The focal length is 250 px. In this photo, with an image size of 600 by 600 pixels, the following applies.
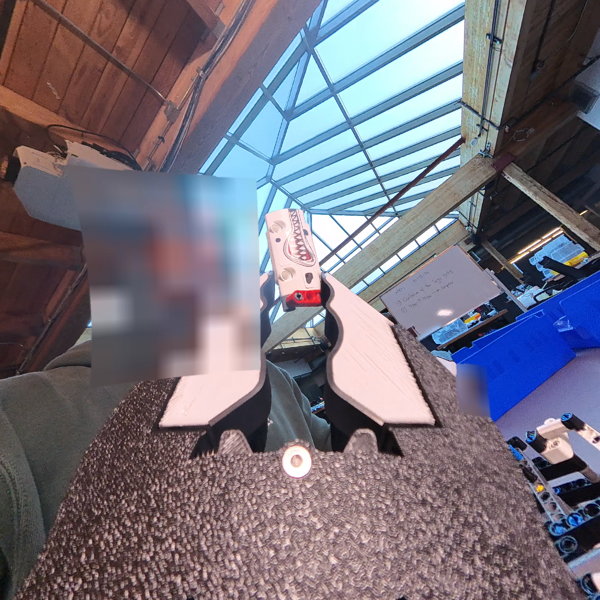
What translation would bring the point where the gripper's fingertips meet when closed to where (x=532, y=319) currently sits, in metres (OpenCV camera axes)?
(0.473, 0.054, 0.359)

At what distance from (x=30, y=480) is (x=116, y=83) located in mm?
2734

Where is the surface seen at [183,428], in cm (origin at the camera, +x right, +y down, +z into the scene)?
(-2.8, 3.2, 6.2)

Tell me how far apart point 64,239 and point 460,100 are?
20.818ft

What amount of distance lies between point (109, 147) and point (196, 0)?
128.3 centimetres

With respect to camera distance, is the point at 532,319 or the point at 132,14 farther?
the point at 132,14

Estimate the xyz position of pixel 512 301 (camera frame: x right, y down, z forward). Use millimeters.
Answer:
(2005, 13, 2381)

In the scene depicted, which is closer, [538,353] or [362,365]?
[362,365]

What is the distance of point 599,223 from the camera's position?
15.752 ft

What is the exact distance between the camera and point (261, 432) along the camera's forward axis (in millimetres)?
316

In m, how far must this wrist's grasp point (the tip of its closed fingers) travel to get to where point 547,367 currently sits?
0.586

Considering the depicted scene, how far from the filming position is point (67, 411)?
0.235 meters

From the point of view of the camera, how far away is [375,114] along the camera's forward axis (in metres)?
4.852

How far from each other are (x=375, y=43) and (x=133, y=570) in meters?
5.519

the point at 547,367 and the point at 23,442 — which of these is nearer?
the point at 23,442

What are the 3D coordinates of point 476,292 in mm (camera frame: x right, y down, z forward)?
(1616, -70, 2310)

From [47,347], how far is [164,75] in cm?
324.6

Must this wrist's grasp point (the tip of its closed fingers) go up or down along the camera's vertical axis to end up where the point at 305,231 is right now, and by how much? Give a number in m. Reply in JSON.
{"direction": "up", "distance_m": 0.028}

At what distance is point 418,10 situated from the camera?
341.1 centimetres

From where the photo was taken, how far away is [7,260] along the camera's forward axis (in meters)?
2.200

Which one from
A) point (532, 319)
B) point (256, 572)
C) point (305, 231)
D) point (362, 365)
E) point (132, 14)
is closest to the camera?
point (256, 572)

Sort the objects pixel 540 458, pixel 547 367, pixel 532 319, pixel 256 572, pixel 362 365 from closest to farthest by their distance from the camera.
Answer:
pixel 256 572 < pixel 362 365 < pixel 540 458 < pixel 547 367 < pixel 532 319

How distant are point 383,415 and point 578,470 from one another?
0.188 metres

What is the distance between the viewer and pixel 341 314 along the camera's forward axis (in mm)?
101

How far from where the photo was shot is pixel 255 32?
61.28 inches

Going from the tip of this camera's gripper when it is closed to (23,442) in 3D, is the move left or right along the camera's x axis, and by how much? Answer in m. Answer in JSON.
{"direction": "left", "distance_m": 0.220}

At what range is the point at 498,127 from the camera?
13.604 ft
